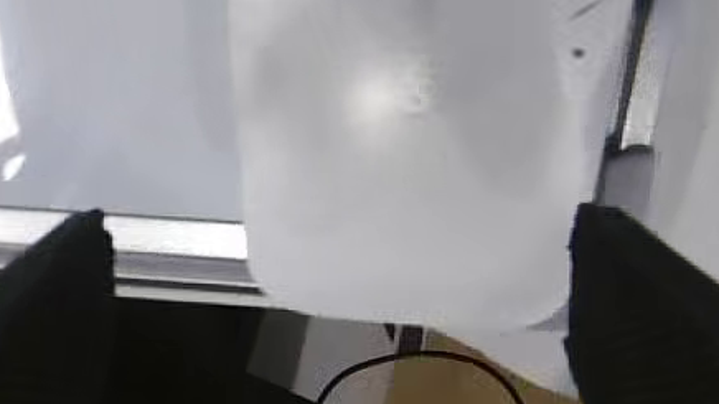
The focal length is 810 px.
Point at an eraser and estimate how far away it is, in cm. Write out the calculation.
Pixel: (408, 60)
Opposite edges: (228, 32), (624, 32)
Apparent span = 624 - 228 = 396 px
Physical span ≈ 6.0 cm
Distance = focal length · physical span / apparent span = 810 · 6.0 / 396 = 12.3 cm
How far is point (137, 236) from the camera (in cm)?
19.2
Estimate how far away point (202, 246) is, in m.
0.190
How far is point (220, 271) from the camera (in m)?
0.193
